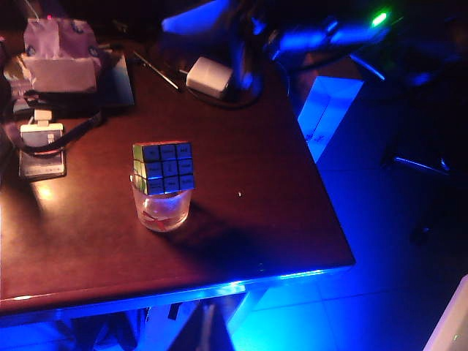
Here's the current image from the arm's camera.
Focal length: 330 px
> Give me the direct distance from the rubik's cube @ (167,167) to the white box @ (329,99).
Estimated: 52.3 centimeters.
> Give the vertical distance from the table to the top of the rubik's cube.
It reaches 15.1 centimeters.
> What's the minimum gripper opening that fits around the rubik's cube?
I'd put it at 7.2 centimeters.
